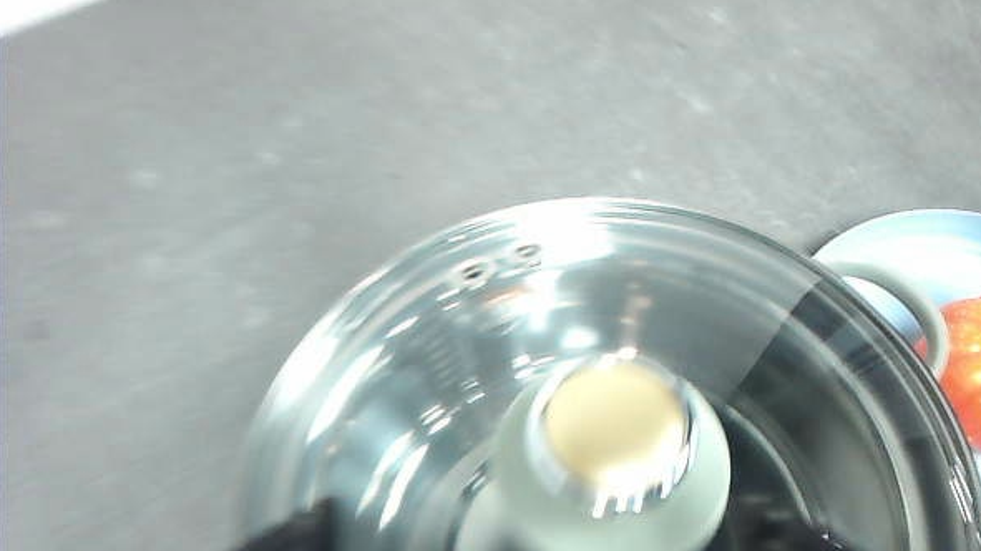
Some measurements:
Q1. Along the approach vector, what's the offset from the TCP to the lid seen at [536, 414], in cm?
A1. Approximately 7.4 cm.

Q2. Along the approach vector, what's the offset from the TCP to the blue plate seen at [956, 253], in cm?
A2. Approximately 33.7 cm.

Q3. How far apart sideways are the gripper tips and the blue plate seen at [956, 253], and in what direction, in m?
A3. Right by 0.251 m.

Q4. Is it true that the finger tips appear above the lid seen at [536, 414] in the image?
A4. No.

